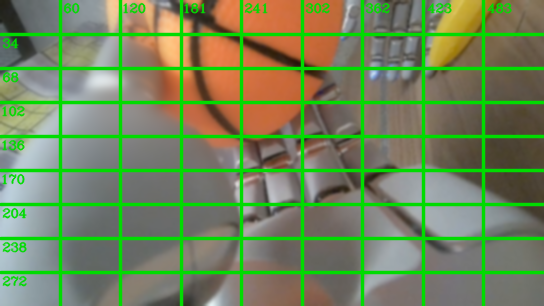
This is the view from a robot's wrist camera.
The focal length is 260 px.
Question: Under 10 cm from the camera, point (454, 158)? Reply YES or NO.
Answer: NO

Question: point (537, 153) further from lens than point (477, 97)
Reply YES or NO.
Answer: NO

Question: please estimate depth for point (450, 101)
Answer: approx. 28.5 cm

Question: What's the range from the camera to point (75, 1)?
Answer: approx. 100.9 cm

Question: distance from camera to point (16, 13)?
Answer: approx. 113.3 cm

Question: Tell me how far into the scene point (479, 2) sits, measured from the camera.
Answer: approx. 26.2 cm

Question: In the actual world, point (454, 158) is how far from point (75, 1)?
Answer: approx. 136.4 cm

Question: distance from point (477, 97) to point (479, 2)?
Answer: approx. 8.7 cm

